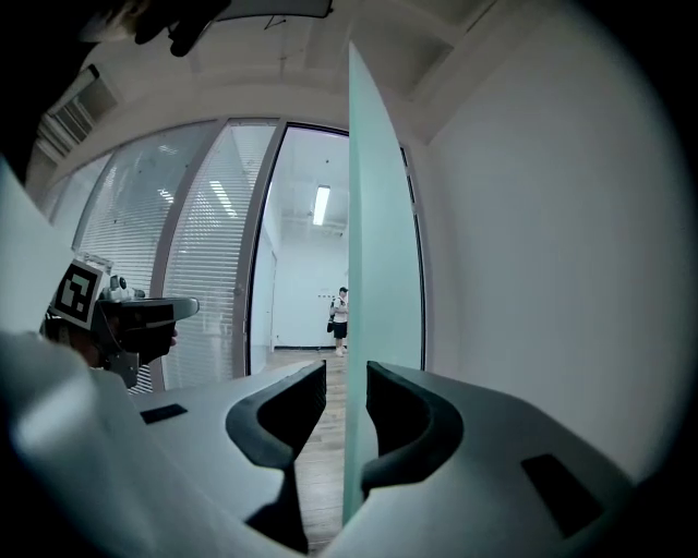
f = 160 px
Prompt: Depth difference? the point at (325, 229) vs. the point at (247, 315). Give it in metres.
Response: 4.06 metres

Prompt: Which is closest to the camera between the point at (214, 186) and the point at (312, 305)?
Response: The point at (214, 186)

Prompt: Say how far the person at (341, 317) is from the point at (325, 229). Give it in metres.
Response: 2.59 metres

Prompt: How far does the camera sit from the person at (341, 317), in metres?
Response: 3.93 metres

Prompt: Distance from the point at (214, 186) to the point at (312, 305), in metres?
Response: 3.81 metres

